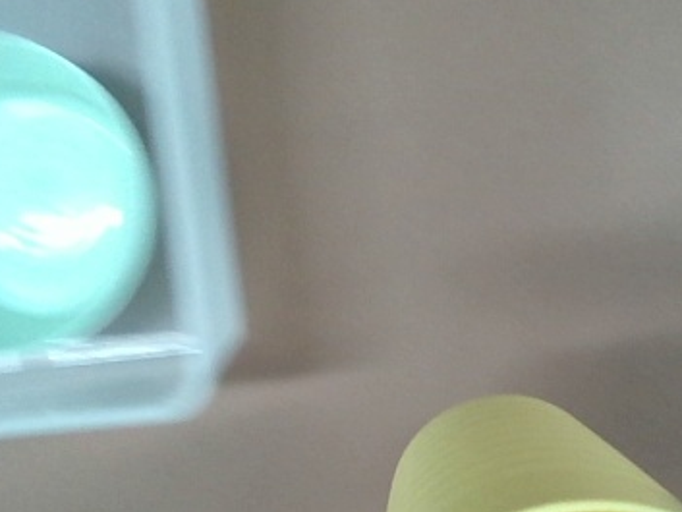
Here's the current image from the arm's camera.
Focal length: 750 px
Question: How far away from the viewer does point 290,354 sit? Reply in plain English.
Answer: Measured from the camera, point 290,354 is 33.4 centimeters away.

Question: Depth to point 319,429, please. Reply in plain English.
Answer: The distance from the camera to point 319,429 is 33.4 centimeters.

Question: Find the depth of point 87,10. Reply in plain English.
Answer: From the lens, point 87,10 is about 33.9 centimeters away.

Question: camera to point 284,236 distance pls
Reply in plain English.
Answer: Measured from the camera, point 284,236 is 33.4 centimeters away.

